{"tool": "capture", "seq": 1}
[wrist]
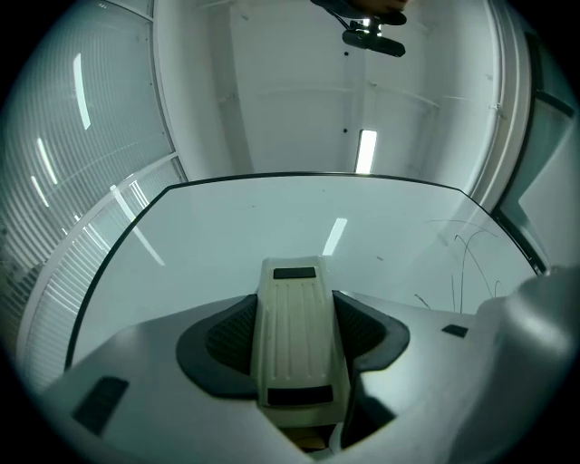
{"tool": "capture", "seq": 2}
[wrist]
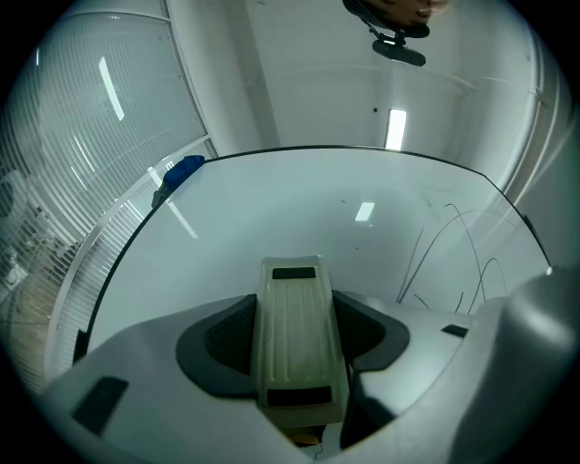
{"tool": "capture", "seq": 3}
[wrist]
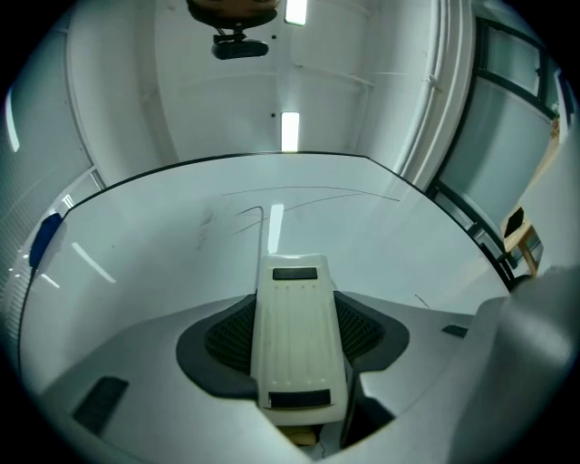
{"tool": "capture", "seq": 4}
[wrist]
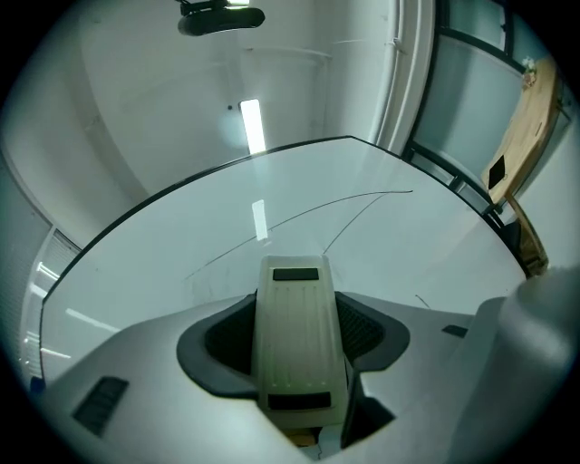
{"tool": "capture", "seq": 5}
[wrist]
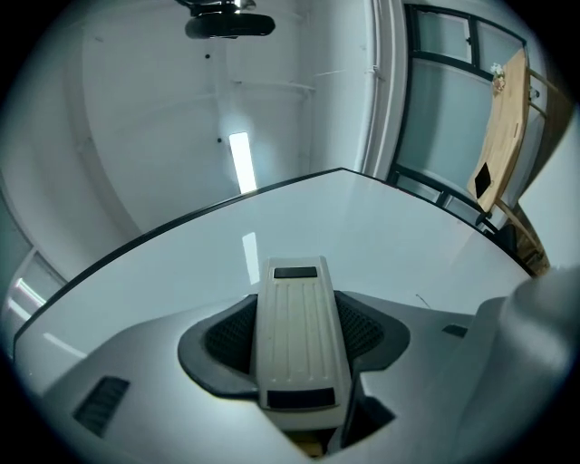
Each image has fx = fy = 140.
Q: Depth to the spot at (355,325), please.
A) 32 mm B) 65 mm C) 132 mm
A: B
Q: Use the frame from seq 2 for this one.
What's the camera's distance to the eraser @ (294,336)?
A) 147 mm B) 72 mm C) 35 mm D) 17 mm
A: B
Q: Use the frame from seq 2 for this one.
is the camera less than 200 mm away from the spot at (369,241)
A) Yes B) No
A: A
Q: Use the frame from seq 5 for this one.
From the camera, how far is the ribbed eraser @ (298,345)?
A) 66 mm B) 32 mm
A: A
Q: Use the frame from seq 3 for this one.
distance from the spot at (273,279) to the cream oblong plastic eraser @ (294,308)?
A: 24 mm
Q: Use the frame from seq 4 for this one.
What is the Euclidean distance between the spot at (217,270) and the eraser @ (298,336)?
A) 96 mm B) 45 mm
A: A
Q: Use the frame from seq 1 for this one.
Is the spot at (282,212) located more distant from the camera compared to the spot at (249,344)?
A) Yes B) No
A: A
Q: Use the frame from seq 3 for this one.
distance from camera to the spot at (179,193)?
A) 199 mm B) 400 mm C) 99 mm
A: A
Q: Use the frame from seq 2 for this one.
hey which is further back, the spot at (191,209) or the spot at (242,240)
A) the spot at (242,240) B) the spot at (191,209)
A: B
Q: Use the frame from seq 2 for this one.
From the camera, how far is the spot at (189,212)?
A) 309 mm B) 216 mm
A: B
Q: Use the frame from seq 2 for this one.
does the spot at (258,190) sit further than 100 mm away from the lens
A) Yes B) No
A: A
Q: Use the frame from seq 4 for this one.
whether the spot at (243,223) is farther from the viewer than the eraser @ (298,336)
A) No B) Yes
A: B
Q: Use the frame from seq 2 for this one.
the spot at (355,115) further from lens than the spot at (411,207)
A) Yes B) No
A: A
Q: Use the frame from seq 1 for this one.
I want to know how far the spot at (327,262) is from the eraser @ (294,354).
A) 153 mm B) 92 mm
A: B
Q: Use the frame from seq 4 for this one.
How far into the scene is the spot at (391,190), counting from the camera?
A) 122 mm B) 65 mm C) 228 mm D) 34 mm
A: C
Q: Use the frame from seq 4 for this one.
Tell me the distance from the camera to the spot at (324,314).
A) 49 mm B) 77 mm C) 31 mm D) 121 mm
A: B
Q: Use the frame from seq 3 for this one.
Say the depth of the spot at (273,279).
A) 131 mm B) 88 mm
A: B
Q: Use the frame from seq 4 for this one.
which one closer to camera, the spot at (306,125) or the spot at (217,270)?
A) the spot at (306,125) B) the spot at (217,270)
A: B
